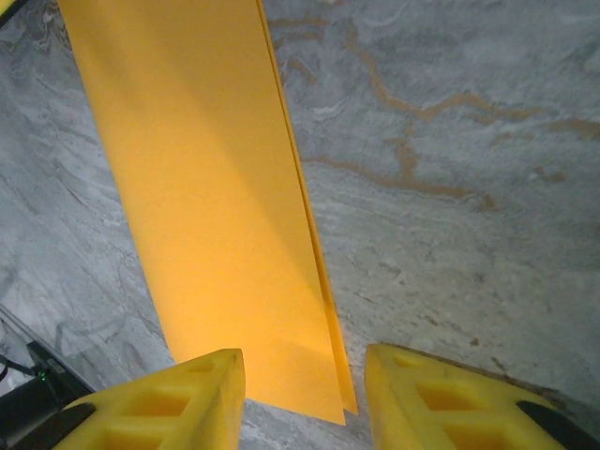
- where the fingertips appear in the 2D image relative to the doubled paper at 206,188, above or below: Below.
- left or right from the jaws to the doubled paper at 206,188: Left.
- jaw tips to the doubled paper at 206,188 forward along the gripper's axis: 4 centimetres.
